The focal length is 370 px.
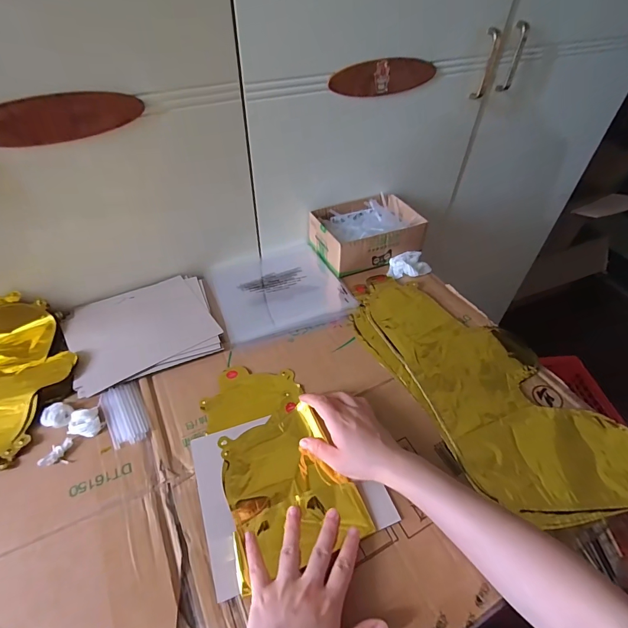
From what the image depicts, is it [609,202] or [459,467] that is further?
[609,202]

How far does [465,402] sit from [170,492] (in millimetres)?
374

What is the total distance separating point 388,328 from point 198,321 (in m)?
0.294

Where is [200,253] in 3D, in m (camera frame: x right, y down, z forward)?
(-0.223, -0.118, 0.724)

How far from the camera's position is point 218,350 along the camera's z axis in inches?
21.10

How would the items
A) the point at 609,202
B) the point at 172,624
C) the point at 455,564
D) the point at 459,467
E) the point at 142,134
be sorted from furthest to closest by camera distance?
the point at 609,202 → the point at 142,134 → the point at 459,467 → the point at 455,564 → the point at 172,624

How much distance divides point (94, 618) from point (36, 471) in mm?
176

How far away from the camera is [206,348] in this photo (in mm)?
534

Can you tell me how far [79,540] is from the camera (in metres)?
0.373

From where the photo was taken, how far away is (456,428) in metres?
0.460

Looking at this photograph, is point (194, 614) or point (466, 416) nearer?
point (194, 614)

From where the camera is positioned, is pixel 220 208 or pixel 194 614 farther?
pixel 220 208

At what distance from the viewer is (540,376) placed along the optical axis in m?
0.527

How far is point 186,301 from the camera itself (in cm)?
59.8

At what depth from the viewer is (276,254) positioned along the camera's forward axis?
735 mm

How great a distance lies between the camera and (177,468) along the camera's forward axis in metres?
0.423

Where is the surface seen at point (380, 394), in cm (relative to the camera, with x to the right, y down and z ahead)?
(8.9, 10.9, 49.6)

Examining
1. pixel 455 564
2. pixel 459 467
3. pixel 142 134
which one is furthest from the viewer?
pixel 142 134

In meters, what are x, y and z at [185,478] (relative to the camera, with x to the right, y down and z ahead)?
(-0.146, 0.185, 0.416)

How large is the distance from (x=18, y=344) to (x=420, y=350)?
1.940 ft

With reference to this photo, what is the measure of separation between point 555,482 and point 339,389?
27.0cm

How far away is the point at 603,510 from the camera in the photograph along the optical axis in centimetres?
40.6

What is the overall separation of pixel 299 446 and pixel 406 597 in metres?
0.177
